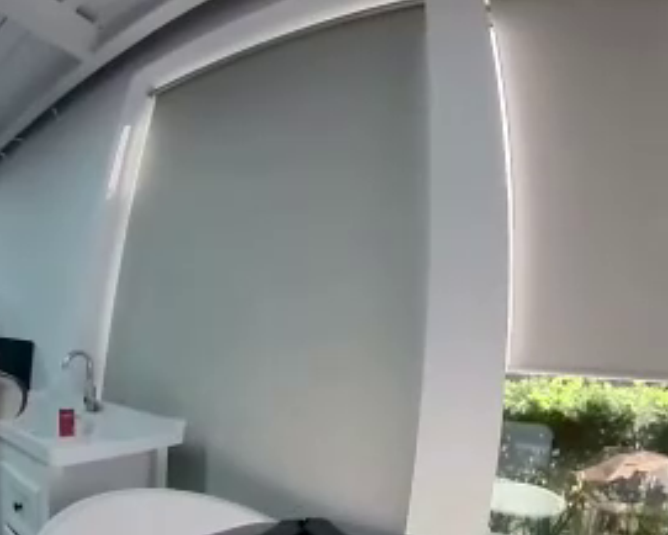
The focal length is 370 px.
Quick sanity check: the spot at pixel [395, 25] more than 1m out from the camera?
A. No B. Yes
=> B
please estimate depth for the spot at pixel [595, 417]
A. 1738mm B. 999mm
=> B
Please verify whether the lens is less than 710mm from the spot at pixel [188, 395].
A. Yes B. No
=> B
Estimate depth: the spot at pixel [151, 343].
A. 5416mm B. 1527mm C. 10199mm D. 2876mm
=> B
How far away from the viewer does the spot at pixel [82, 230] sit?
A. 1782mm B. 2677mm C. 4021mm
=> A
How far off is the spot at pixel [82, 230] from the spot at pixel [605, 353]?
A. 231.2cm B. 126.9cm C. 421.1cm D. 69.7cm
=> A
